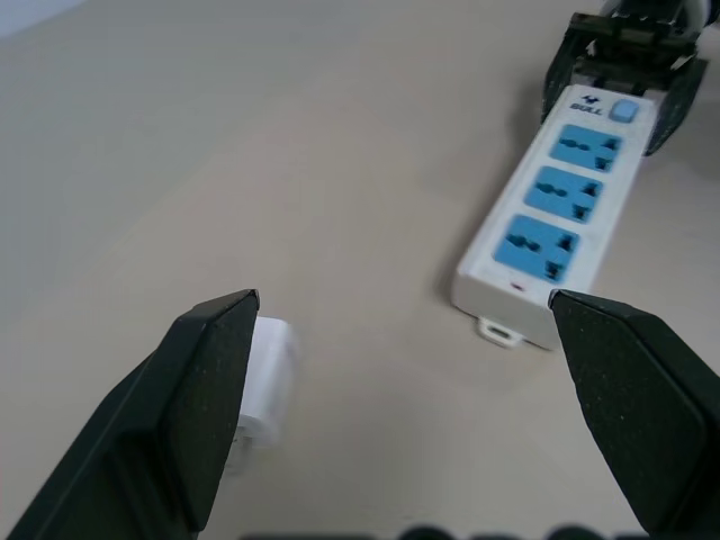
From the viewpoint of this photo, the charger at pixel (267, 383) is 18.8cm away.
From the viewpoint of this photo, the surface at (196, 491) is 6.7cm away.
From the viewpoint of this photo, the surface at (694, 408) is 6.0cm away.
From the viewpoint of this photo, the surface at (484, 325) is 21.8cm away.
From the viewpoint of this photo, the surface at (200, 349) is 7.0cm away.
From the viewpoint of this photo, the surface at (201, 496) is 6.9cm away.
